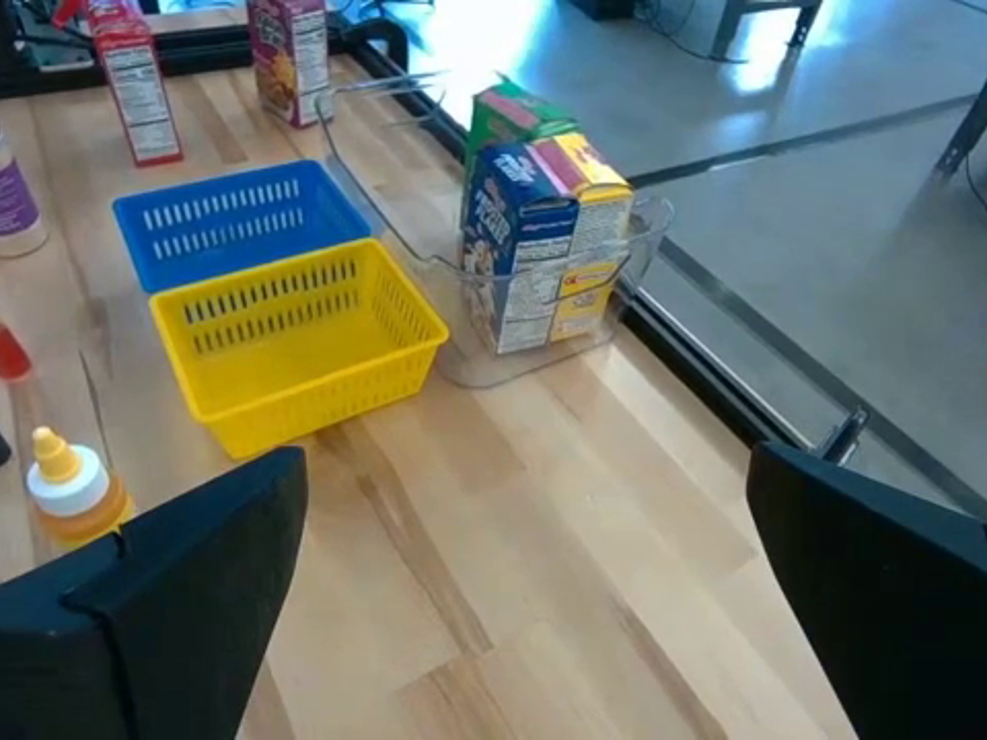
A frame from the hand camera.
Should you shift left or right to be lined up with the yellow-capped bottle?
left
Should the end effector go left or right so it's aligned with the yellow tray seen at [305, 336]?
left
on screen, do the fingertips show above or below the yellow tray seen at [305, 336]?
below
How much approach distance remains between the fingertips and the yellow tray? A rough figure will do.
~350mm
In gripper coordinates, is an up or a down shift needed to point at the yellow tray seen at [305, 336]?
down
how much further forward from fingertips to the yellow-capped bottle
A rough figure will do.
~140mm
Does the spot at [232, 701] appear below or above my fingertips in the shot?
below
